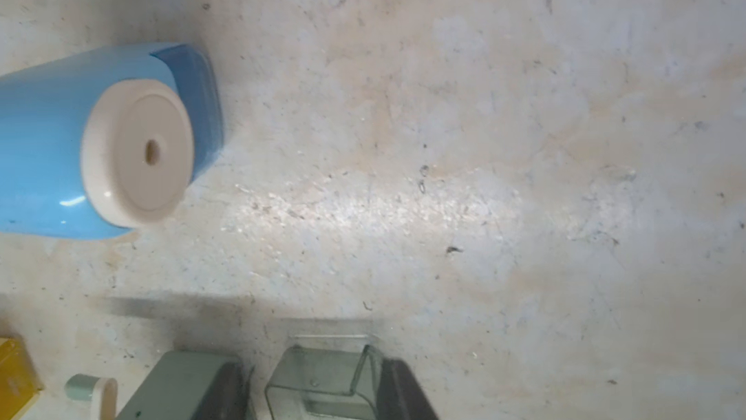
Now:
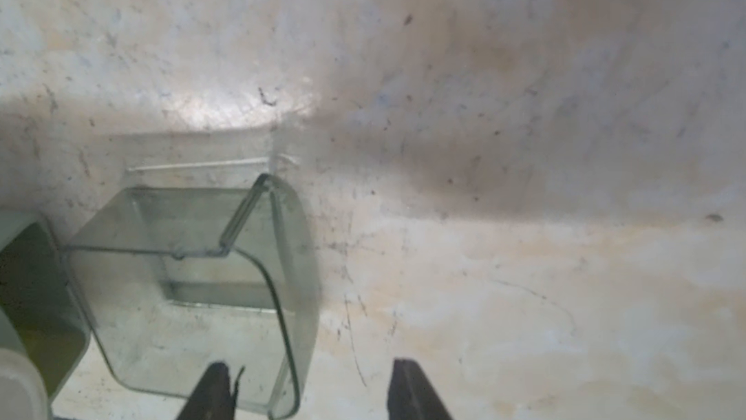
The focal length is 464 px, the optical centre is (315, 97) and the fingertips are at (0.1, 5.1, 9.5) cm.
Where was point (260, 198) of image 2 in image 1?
[365, 359]
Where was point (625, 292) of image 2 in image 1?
out of view
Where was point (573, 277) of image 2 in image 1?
[544, 411]
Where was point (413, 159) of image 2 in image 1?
[446, 341]
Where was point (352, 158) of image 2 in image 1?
[413, 339]
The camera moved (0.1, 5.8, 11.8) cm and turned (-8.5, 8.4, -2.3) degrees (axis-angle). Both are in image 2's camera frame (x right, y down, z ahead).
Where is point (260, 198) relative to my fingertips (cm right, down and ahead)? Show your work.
Match in image 1: (365, 359)
Lens distortion: small, but non-square pixels can throw off triangulation
Estimated depth ≈ 11.3 cm
Right of the camera ≈ -1.3 cm
Down from the camera ≈ 2.3 cm
Offset = (right, down, depth) − fingertips = (-1.3, 2.3, 11.3) − (0.1, 5.1, 9.5) = (-1.4, -2.8, 1.8) cm
Between the fingers? no
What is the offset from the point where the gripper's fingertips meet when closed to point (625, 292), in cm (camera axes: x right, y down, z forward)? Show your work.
Match in image 1: out of view, so can't triangulate
Estimated depth ≈ 11.3 cm
Right of the camera ≈ 7.6 cm
Down from the camera ≈ 4.4 cm
Offset = (right, down, depth) − fingertips = (7.6, 4.4, 11.3) − (0.1, 5.1, 9.5) = (7.5, -0.7, 1.8) cm
Between the fingers? no
